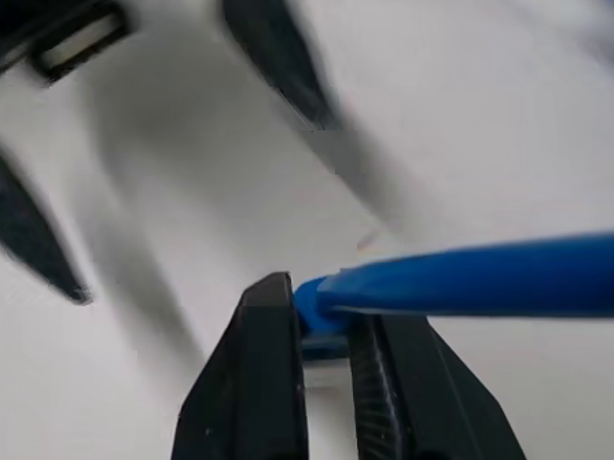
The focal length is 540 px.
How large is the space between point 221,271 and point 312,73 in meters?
0.070

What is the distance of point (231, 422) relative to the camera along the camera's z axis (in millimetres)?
62

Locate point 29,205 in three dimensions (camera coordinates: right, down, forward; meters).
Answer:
(-0.068, -0.006, 0.127)

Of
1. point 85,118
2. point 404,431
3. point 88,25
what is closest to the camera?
point 404,431

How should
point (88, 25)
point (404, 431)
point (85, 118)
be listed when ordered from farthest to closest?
point (85, 118) → point (88, 25) → point (404, 431)

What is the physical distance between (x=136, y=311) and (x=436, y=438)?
129 mm

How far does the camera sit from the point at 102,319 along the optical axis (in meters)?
0.170

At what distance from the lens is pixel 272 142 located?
0.194 meters

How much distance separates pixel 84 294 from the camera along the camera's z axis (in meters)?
0.133

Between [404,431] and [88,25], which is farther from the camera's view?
[88,25]

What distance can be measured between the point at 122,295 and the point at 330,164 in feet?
0.272

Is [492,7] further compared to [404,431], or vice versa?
[492,7]

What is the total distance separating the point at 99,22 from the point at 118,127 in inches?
2.24

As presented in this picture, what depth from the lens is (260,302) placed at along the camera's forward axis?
81 mm

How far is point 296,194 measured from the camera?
186 mm

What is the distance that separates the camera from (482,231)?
0.174 m

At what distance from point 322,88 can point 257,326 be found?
83 mm

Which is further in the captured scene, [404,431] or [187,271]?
[187,271]

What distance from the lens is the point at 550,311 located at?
4.6cm

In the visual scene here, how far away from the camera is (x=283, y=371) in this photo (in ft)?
0.222

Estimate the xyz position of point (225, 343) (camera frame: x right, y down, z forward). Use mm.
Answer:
(-11, 16, 74)

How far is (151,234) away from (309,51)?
0.083 meters

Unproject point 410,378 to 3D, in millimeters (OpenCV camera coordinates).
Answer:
(13, 18, 68)
